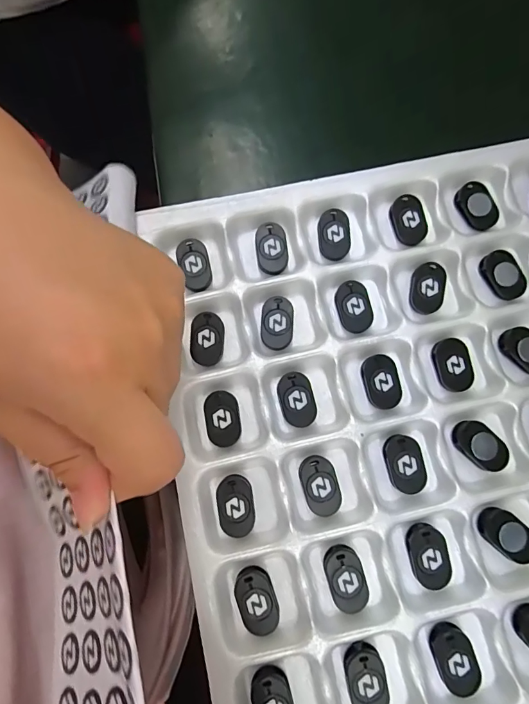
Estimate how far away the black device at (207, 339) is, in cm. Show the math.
Opposite edges: (208, 312), (206, 367)
Actual size ≈ 3.0 cm
Apparent size = √((208 − 206)² + (367 − 312)²) = 55 px
Focal length ≈ 420 px
Depth = focal length × actual size / apparent size = 420 × 3.0 / 55 = 22.9 cm
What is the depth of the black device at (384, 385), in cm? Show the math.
Opposite edges: (374, 355), (388, 409)
Actual size ≈ 3.0 cm
Apparent size = √((388 − 374)² + (409 − 355)²) = 56 px
Depth = focal length × actual size / apparent size = 420 × 3.0 / 56 = 22.5 cm
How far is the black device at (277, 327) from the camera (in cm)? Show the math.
Opposite edges: (278, 296), (275, 351)
Actual size ≈ 3.0 cm
Apparent size = √((278 − 275)² + (351 − 296)²) = 55 px
Depth = focal length × actual size / apparent size = 420 × 3.0 / 55 = 22.9 cm
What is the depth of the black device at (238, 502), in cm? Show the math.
Opposite edges: (232, 474), (240, 538)
Actual size ≈ 3.2 cm
Apparent size = √((240 − 232)² + (538 − 474)²) = 64 px
Depth = focal length × actual size / apparent size = 420 × 3.2 / 64 = 21.0 cm
